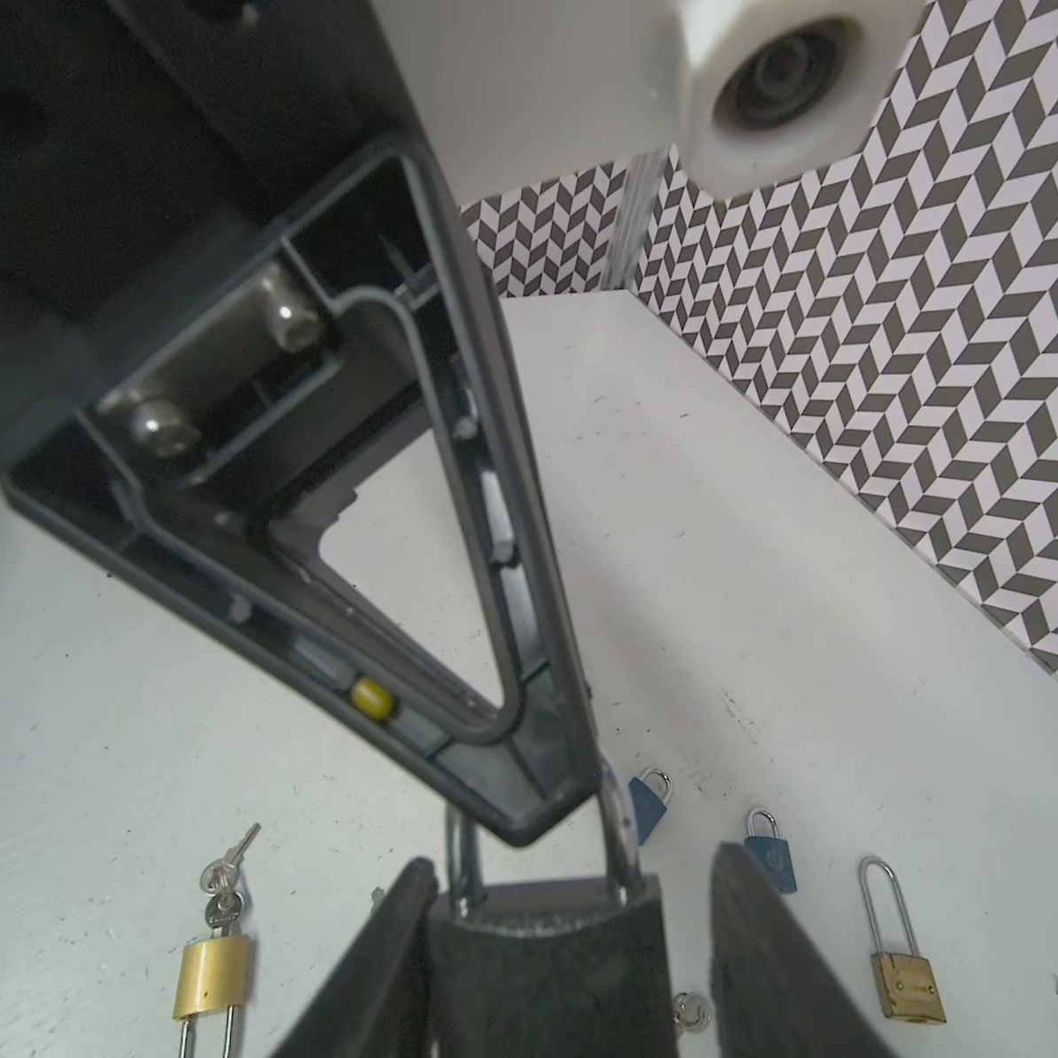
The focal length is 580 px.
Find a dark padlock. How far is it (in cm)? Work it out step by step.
Location: (551, 979)
Edge pixels: (426, 924), (660, 906)
Size in the image = sqrt((660 - 426)**2 + (924 - 906)**2) = 235 px
True size ~ 3.1 cm
Distance = focal length * true size / size in the image = 580 * 3.1 / 235 = 7.7 cm
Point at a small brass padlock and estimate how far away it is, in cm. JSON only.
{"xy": [910, 997], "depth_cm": 28.8}
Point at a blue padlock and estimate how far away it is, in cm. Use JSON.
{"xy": [651, 799], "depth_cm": 32.7}
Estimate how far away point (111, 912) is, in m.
0.252
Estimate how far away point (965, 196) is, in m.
0.481
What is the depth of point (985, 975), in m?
0.314
